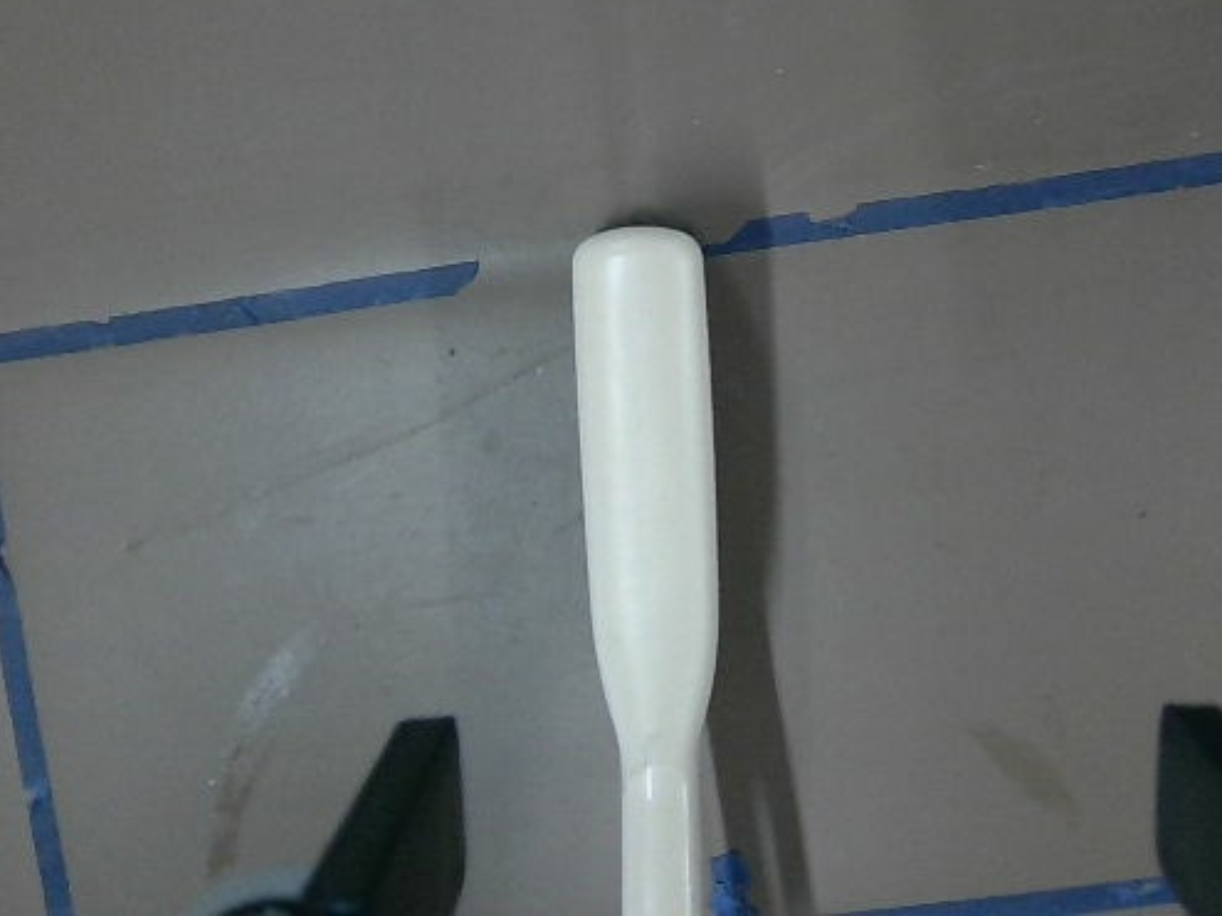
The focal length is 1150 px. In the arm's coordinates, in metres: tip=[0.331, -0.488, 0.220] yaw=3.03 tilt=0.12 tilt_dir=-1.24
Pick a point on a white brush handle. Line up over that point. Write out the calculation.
White brush handle: at (643, 359)
Going straight down, the gripper lands at: (789, 491)
Error right in the image ≈ -0.042 m
Error up in the image ≈ 0.048 m
Image right, in the arm's axes = (cos(yaw), sin(yaw)) = (cos(3.03), sin(3.03)) = (-0.994, 0.111)
Image up, in the arm's axes = (-sin(yaw), cos(yaw)) = (-0.111, -0.994)
Move = error right * image right + error up * image up = -0.042 * (-0.994, 0.111) + 0.048 * (-0.111, -0.994) = (0.036, -0.052) m
Goal = tip + move = (0.331, -0.488) + (0.036, -0.052) = (0.367, -0.540) m
Distance to move = sqrt(0.036^2 + (-0.052)^2) = 0.063 m
Lined up already (within 0.02 m)? 0.063 >= 0.02, so no
